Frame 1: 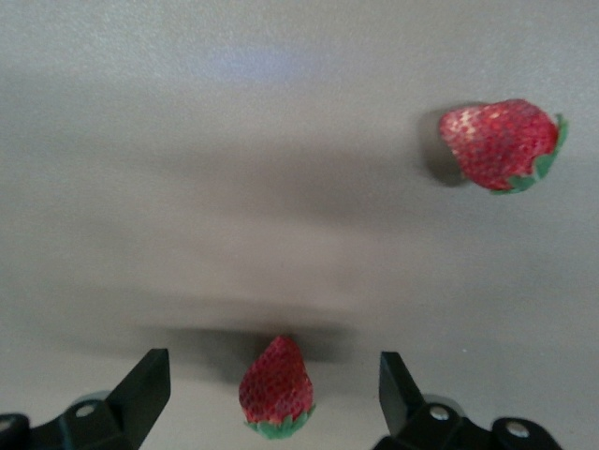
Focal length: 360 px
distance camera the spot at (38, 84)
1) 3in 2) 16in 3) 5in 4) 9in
3)
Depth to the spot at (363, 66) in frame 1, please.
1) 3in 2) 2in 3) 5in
3)
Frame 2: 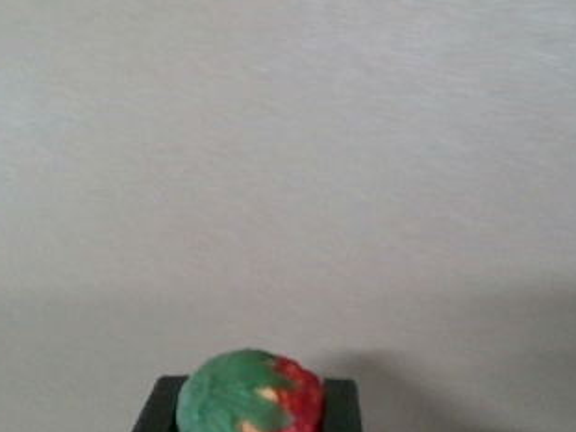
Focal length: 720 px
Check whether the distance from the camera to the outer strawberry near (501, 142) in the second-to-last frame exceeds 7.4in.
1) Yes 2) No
2)
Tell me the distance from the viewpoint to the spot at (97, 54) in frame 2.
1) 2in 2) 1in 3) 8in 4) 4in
3)
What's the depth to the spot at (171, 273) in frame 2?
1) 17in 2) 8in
2)
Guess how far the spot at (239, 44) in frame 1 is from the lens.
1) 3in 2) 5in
2)
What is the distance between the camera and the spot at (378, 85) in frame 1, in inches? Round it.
5in
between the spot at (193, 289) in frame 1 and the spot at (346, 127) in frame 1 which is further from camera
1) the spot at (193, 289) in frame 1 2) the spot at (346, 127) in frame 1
1)
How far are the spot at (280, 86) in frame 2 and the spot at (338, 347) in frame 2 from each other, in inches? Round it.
3in
